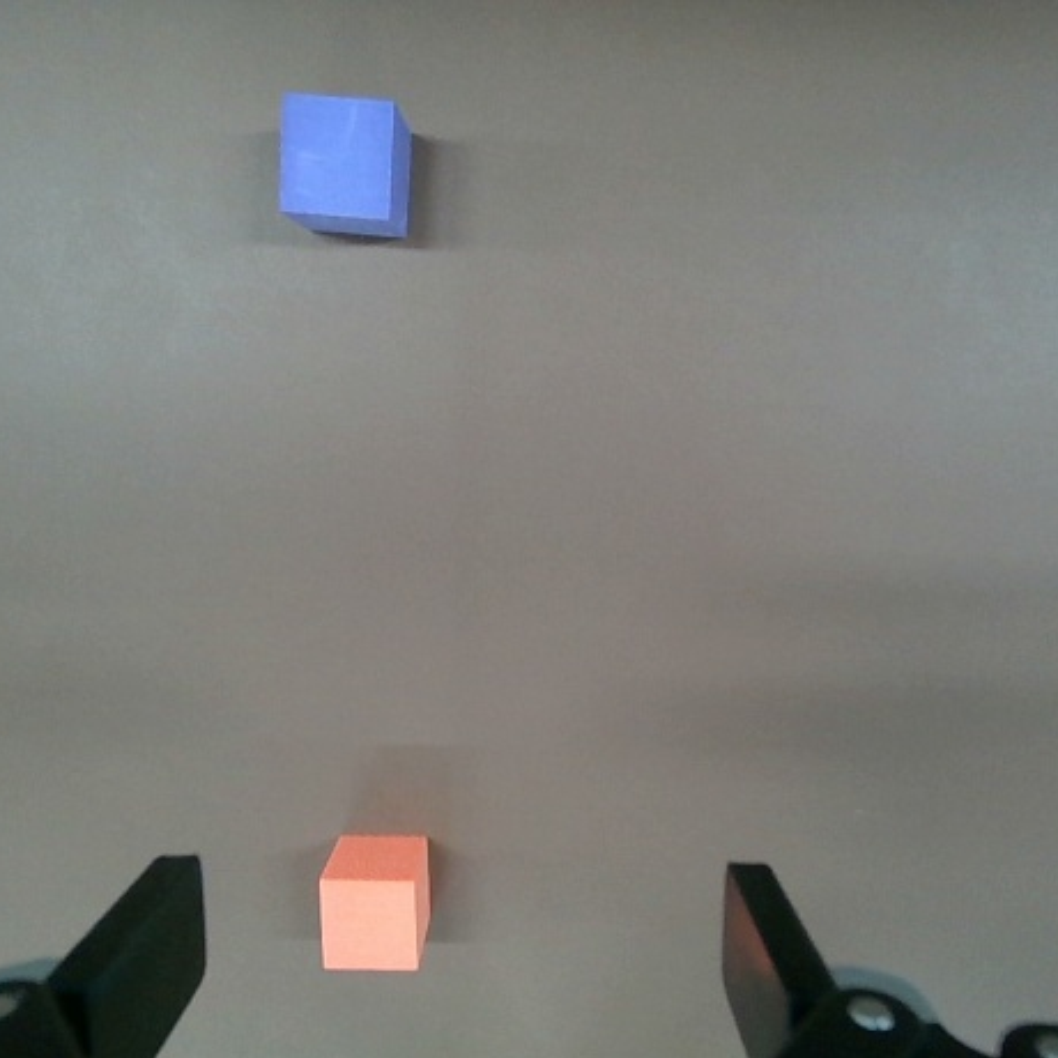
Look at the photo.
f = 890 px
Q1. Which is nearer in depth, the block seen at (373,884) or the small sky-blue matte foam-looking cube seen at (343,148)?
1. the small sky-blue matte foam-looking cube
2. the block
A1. 1. the small sky-blue matte foam-looking cube

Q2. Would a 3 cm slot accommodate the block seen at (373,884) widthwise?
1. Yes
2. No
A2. 2. No

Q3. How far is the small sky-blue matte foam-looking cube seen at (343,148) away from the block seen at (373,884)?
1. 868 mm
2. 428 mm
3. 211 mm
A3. 2. 428 mm

